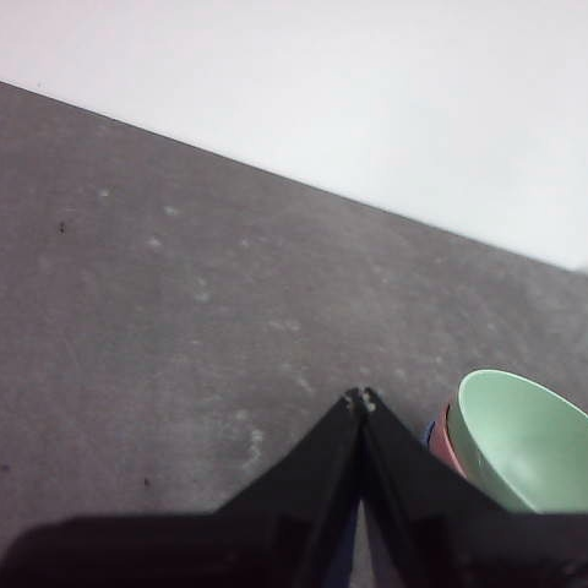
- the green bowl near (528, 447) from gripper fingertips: 33 cm
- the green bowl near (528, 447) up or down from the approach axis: down
